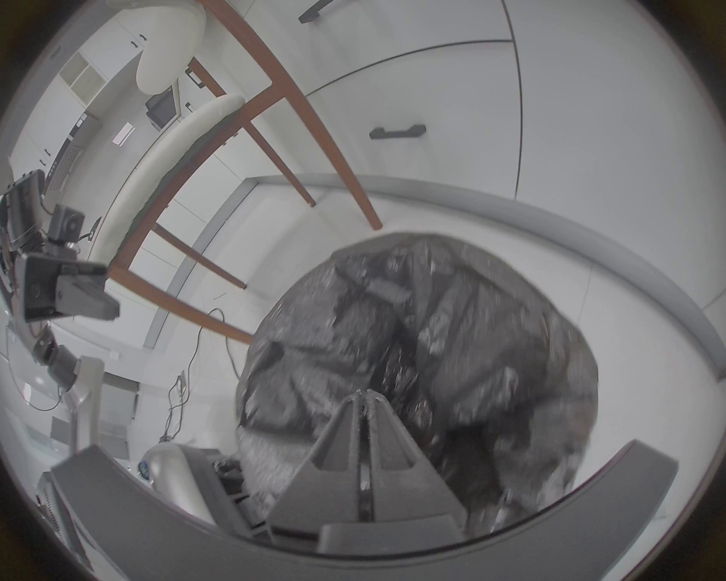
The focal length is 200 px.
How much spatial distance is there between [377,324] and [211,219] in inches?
59.99

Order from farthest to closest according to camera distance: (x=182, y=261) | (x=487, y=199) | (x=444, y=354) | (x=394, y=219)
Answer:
(x=182, y=261) → (x=394, y=219) → (x=487, y=199) → (x=444, y=354)

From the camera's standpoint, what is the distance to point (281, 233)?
705 mm

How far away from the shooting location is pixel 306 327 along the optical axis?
0.496ft

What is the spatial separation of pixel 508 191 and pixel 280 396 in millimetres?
379

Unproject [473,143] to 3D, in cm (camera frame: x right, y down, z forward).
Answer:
(15.2, -20.1, 20.7)

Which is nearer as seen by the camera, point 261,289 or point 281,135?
point 281,135

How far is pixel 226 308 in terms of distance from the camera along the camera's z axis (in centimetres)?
68.2

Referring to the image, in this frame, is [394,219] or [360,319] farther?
[394,219]

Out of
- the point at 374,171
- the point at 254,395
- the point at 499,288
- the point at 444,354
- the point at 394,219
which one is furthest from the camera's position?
the point at 394,219

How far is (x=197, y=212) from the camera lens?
1.02m

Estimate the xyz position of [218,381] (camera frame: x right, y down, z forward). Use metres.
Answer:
(-0.477, 0.300, 0.527)

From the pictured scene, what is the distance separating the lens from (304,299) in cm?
15.4

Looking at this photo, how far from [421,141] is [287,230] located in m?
0.58

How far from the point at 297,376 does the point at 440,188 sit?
0.43 meters

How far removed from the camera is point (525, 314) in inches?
2.72

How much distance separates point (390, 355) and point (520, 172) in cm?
28.6

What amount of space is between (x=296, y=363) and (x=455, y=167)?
1.133ft

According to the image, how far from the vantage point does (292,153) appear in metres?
0.52

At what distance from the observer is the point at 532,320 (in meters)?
0.07

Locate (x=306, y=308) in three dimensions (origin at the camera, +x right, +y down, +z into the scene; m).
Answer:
(-0.044, 0.014, 0.153)

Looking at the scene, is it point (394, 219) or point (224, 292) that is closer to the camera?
point (394, 219)

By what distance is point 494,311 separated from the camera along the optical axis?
0.275 feet
